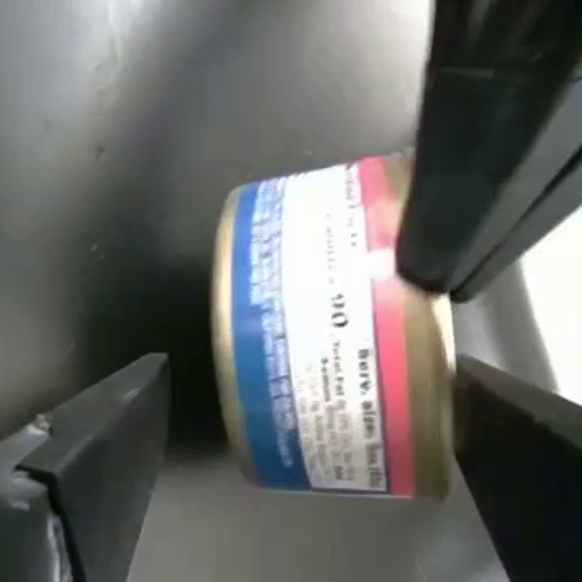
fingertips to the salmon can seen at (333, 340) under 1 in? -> Yep
